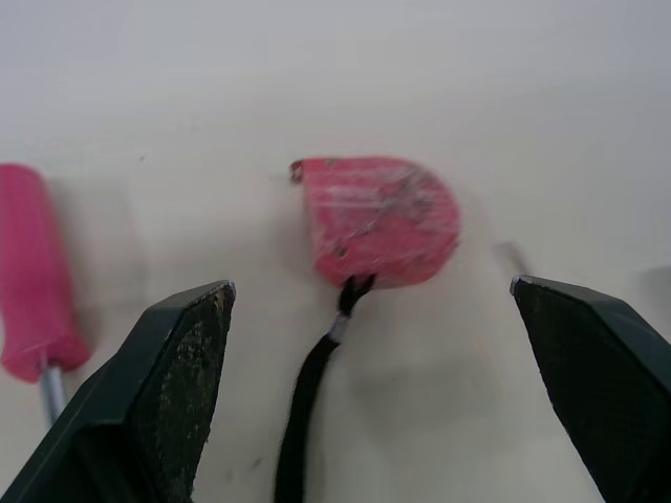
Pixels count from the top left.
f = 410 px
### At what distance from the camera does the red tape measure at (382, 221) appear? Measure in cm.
Roughly 15cm from the viewpoint.

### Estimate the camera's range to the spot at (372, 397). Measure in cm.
Roughly 12cm from the viewpoint.

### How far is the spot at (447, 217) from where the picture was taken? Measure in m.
About 0.15m.

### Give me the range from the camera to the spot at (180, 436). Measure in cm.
About 7cm from the camera.

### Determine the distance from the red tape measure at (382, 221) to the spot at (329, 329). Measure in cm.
That's roughly 4cm.

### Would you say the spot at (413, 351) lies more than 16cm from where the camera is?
No

